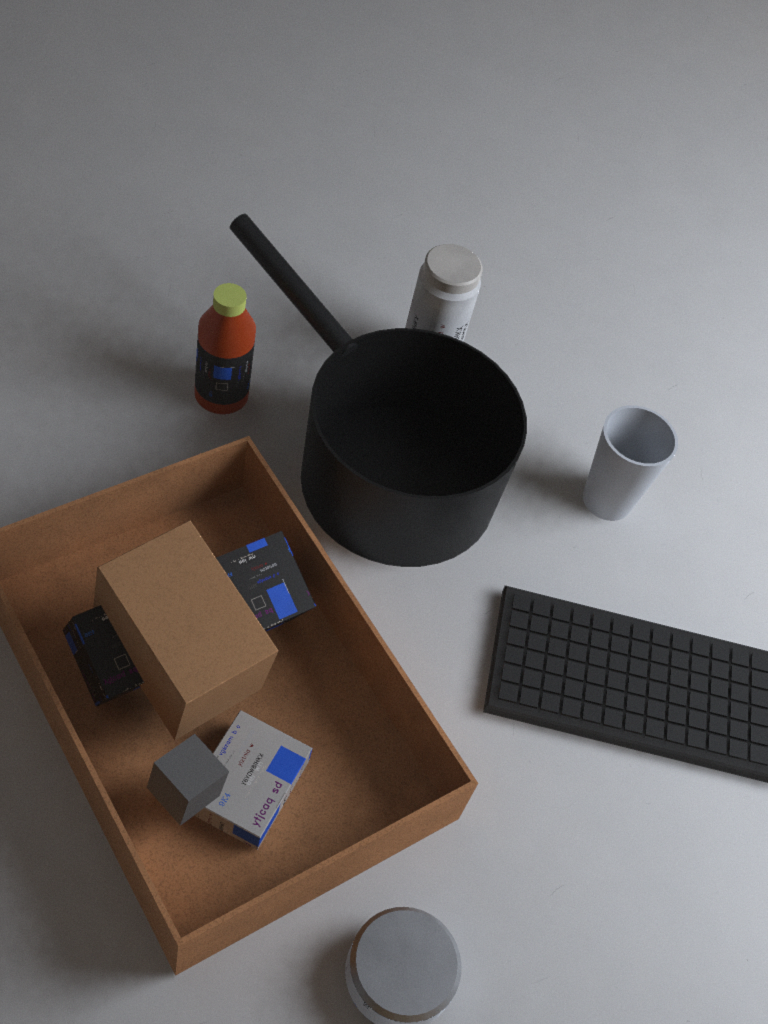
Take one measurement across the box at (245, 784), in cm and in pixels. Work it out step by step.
Physical span ≈ 9.2 cm
Opposite edges: (221, 830), (276, 729)
Apparent span = √((276 − 221)² + (830 − 729)²) = 115 px
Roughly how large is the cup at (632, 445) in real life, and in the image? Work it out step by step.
Physical span ≈ 11.7 cm
Opposite edges: (586, 505), (658, 413)
Apparent span = √((658 − 586)² + (505 − 413)²) = 117 px
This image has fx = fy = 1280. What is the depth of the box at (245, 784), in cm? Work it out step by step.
Distance from the camera = focal length × physical span / apparent span = 1280 × 9.2 / 115 = 102.4 cm
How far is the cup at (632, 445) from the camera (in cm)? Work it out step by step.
Distance from the camera = focal length × physical span / apparent span = 1280 × 11.7 / 117 = 128.0 cm
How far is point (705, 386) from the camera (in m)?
1.40
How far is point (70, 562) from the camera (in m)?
1.14
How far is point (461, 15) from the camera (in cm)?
172.6
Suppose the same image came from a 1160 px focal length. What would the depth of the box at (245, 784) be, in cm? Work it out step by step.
Distance from the camera = focal length × physical span / apparent span = 1160 × 9.2 / 115 = 92.8 cm
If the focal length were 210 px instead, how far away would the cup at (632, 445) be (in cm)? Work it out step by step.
Distance from the camera = focal length × physical span / apparent span = 210 × 11.7 / 117 = 21.0 cm
